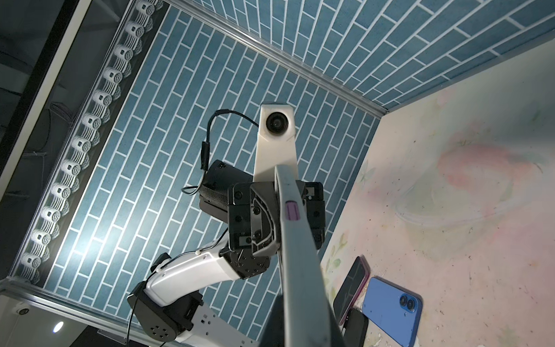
Would you say the surface at (x=249, y=84) or the surface at (x=446, y=346) is farther from the camera? Reply in plain English. Answer: The surface at (x=249, y=84).
i need the depth for the surface at (x=428, y=281)
Reply in plain English. Answer: About 334 mm.
Which sits in front relative to the camera, the surface at (x=63, y=202) or the surface at (x=524, y=57)? Reply in plain English. Answer: Closer: the surface at (x=524, y=57)
